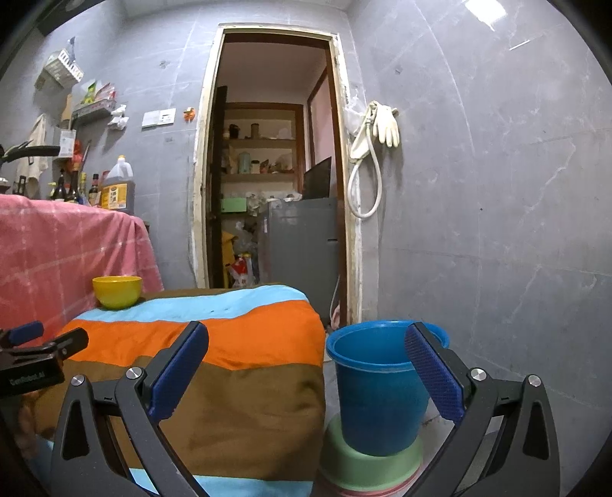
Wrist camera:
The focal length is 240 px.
**Question:** In terms of distance from the camera, by what margin does the point at [187, 146] exceed the point at [381, 427]? Measure in mm.
**Answer:** 508

**Question:** whats closer to the camera the point at [293, 425] or the point at [245, 110]
**Answer:** point at [293, 425]

**Question:** Tell me how far into the scene the point at [484, 302] sits, measured from the camera. Measure in mm.
**Answer:** 518

**Question:** Distance of the point at [484, 302] relative to the point at [471, 138]? Measure in mm.
**Answer:** 484

